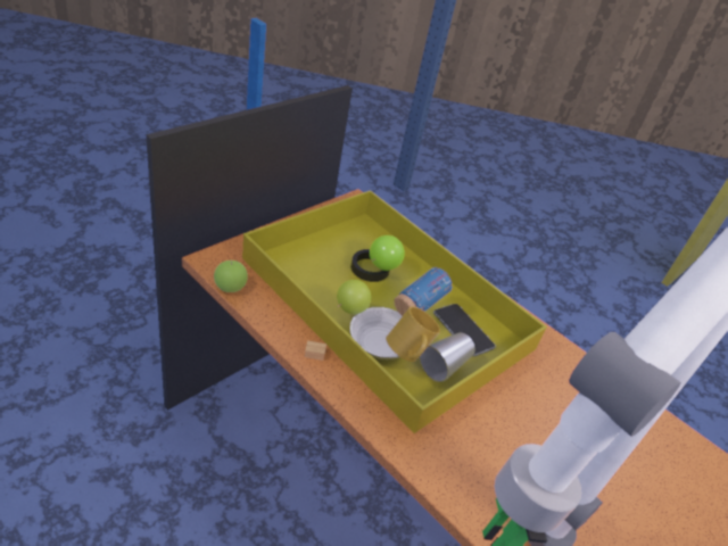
Q: Depth of the bowl near column 374, row 331 from the viewer? Roughly is fine.
A: 1.4 m
Q: Distance of the point at column 626, row 322 from the lens? Roughly is fine.
A: 2.6 m
Q: What's the camera's distance to the jar near column 424, row 291? Roughly is fine.
A: 1.3 m
Q: Estimate the camera's range to the mug near column 412, row 333. Roughly is fine.
A: 1.2 m
Q: What's the depth of the block near column 315, row 350 in this frame? Roughly is fine.
A: 1.3 m
